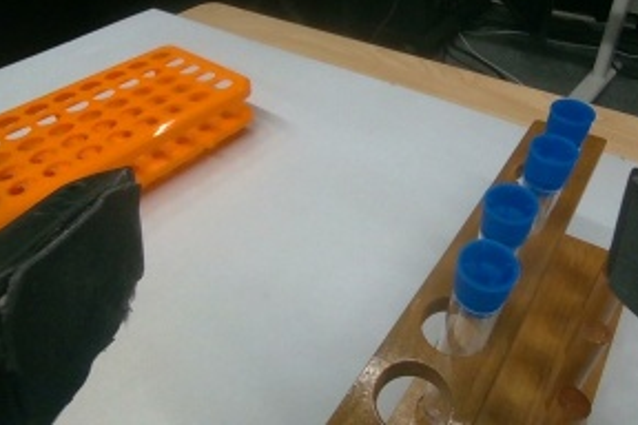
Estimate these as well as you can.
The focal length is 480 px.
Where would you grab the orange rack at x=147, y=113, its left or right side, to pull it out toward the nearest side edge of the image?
left
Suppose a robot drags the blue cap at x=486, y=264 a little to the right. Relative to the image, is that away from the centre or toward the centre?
away from the centre
